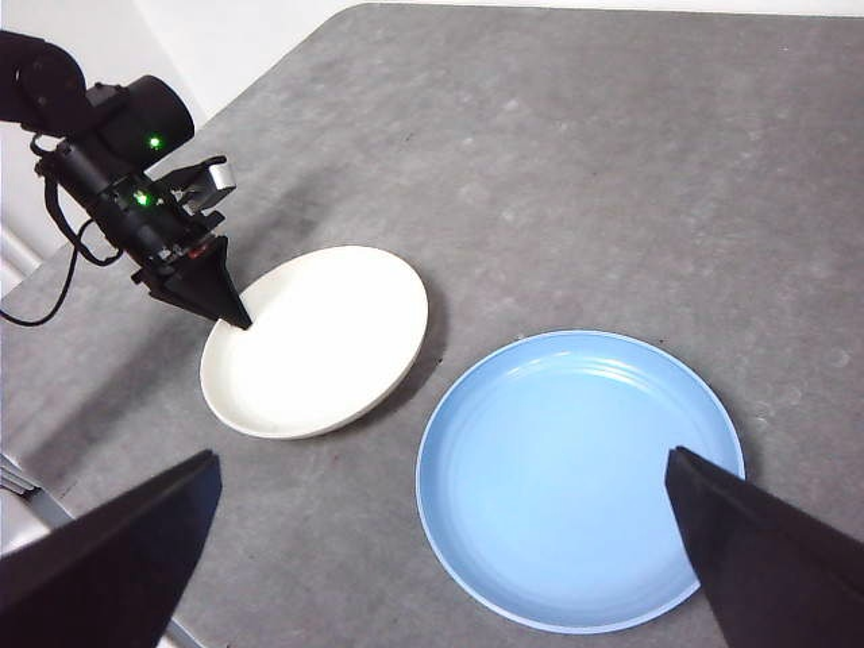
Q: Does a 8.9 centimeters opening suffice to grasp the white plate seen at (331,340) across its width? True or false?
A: false
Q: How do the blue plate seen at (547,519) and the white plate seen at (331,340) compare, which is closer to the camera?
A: the blue plate
